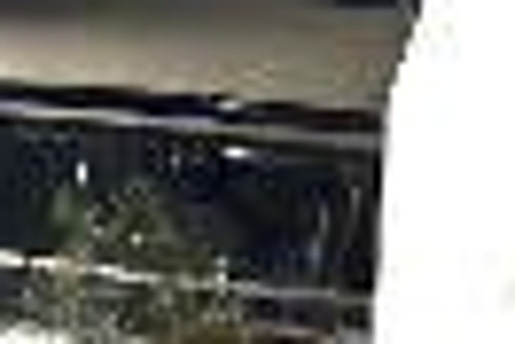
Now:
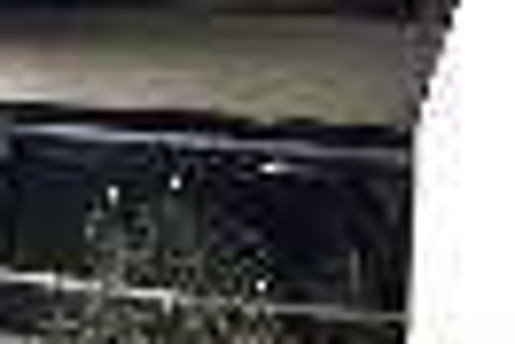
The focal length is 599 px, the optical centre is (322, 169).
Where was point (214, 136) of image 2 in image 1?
[183, 118]
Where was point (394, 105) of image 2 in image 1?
[362, 90]
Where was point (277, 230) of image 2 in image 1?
[243, 212]
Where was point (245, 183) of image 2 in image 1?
[213, 165]
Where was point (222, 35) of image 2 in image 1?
[193, 16]
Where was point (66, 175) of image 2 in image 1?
[35, 153]
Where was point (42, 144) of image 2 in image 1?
[12, 121]
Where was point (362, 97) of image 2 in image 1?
[331, 82]
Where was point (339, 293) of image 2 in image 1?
[305, 274]
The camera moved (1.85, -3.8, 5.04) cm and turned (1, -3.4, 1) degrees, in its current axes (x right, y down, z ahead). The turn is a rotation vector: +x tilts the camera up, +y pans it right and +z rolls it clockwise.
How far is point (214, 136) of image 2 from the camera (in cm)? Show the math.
Match in image 1: (183, 118)
Lens distortion: small
Without the rotation = (183, 118) rotated by (-1, 3.4, -1) degrees = (219, 131)
Parallax in x = 219 - 214 = 5 px, too small to triangulate
Depth by eye: about 372.7 cm
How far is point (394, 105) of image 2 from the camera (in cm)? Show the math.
Match in image 1: (362, 90)
Lens distortion: small
Without the rotation = (362, 90) rotated by (-1, 3.4, -1) degrees = (396, 99)
Parallax in y = 99 - 105 = -6 px, too small to triangulate
Depth by eye: about 282.8 cm
